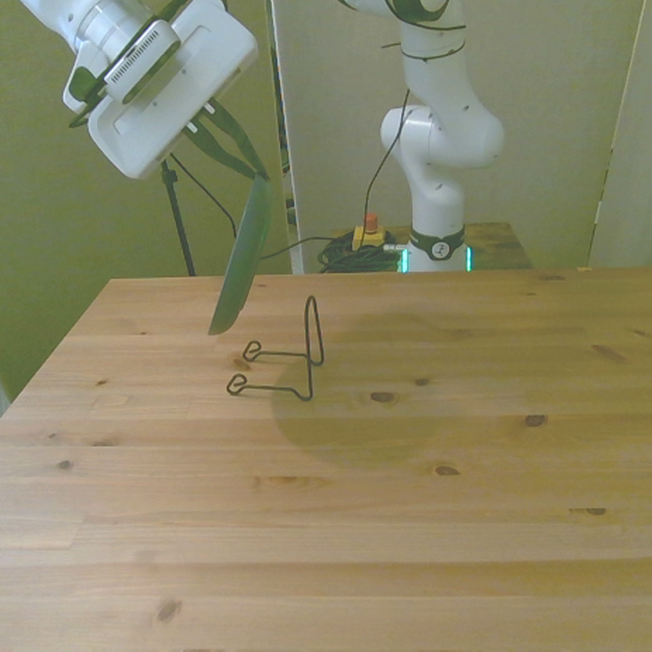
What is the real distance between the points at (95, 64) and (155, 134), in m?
0.082
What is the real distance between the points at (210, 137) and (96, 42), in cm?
13.3
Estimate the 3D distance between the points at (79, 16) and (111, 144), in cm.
11.9
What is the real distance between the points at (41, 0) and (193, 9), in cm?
14.2
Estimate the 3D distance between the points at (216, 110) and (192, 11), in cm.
9.5
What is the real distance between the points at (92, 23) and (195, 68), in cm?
9.9
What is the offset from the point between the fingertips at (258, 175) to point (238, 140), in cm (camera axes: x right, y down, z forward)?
-1.8, -3.3, -1.9
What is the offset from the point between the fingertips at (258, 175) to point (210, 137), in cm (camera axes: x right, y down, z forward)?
-4.7, -3.5, -2.2
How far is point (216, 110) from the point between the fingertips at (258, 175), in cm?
7.8
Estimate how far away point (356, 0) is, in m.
0.844
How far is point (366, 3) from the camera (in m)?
0.834
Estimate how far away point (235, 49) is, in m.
0.564
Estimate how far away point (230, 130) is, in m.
0.585
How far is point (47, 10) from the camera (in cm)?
53.5
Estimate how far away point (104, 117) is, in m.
0.568
